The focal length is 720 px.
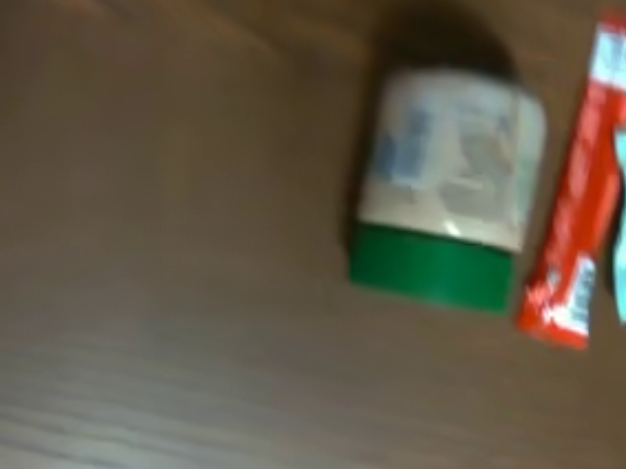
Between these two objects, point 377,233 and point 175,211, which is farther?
point 175,211

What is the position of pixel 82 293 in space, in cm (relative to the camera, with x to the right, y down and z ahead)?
(-9.1, 2.4, 30.5)

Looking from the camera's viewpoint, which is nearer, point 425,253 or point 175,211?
point 425,253

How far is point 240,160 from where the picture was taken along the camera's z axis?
31.4 cm

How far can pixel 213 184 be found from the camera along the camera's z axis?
1.024 ft

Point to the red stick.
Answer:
(591, 180)

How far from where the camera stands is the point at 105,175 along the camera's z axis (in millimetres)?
308

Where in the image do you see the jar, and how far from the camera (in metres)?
(447, 191), 0.254 metres

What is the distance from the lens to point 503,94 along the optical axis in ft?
0.841

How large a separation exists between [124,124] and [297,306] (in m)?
0.102

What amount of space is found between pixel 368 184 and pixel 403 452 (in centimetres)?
12.4

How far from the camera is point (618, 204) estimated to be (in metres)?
0.322

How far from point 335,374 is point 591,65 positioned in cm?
18.8

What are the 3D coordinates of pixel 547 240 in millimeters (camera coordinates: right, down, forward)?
(108, 2, 321)

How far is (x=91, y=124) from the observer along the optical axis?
0.309m

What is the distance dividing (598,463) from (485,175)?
0.546 feet

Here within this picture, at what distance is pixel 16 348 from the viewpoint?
301 millimetres

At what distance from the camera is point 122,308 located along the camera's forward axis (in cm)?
30.6
